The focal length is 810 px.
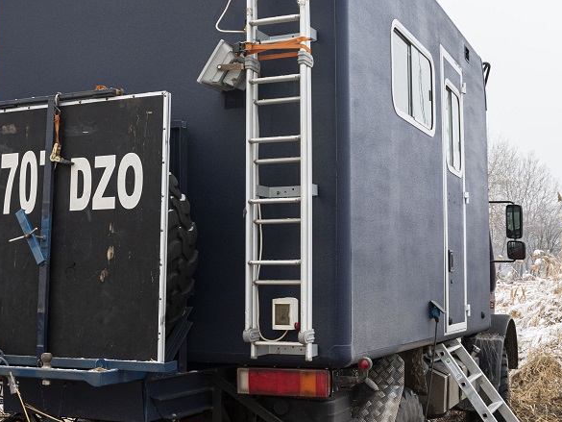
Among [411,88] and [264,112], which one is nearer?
[264,112]

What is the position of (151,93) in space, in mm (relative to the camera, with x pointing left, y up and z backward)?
(547, 494, -3392)

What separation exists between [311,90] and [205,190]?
2.25ft

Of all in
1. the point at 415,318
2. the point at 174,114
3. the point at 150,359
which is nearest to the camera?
the point at 150,359

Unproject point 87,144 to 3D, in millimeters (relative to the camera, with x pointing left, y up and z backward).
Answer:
(841, 289, -3488)

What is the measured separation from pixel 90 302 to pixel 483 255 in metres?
4.08

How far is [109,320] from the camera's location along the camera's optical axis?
335cm

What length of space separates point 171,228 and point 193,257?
20 cm

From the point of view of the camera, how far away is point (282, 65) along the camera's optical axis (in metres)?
3.62

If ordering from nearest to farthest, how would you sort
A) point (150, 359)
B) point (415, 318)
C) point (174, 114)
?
1. point (150, 359)
2. point (174, 114)
3. point (415, 318)

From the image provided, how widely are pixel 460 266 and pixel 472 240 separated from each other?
0.54m

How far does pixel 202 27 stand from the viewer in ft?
12.7

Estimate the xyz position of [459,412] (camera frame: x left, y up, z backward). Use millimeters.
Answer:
(-1677, -1898, -7675)

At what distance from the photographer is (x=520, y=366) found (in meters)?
9.87

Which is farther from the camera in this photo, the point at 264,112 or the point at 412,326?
the point at 412,326

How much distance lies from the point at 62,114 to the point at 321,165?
1.16 meters

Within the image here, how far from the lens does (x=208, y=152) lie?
3.77m

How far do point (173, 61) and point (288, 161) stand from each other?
909 mm

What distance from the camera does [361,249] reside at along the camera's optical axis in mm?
3665

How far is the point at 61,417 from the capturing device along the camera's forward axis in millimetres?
3608

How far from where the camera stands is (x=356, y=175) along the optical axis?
3631 mm

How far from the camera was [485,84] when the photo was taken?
7.01 meters

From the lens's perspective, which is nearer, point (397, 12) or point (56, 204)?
point (56, 204)
